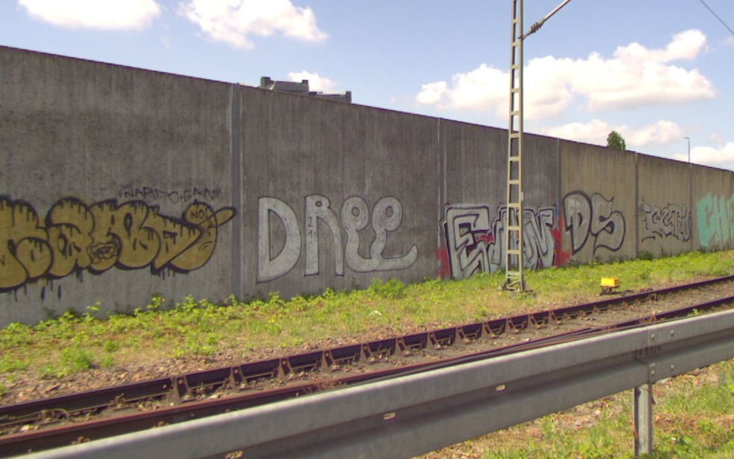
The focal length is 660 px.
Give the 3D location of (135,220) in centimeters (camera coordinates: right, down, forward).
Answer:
(-389, -15, 1116)

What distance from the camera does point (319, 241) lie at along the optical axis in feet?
45.5

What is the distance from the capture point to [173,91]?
1162cm

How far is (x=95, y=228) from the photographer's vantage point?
10.7 meters

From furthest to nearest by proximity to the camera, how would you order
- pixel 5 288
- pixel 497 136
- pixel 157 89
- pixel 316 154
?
pixel 497 136
pixel 316 154
pixel 157 89
pixel 5 288

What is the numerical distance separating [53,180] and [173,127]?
2.21m

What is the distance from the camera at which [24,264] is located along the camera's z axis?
1000cm

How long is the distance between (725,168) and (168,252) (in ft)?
98.7

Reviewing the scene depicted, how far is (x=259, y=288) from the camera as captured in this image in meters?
12.8

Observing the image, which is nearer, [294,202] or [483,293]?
[294,202]

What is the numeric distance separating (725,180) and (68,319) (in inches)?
1251

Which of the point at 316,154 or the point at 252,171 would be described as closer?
the point at 252,171

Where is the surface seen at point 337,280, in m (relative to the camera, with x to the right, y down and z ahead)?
(-0.63, 1.05, 14.21)

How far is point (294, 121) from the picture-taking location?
13.4 meters

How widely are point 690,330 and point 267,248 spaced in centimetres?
751

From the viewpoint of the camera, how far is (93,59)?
1058 cm

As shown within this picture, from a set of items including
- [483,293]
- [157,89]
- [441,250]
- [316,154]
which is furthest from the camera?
[441,250]

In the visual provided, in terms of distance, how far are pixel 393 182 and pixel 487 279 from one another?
11.6 ft

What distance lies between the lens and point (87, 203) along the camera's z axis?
1060cm

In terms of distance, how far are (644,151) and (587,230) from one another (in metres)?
5.00

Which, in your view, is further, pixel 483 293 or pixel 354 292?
pixel 483 293

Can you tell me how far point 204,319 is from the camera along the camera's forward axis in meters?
10.1

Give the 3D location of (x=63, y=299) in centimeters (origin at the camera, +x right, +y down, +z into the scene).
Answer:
(-472, 105, 1037)
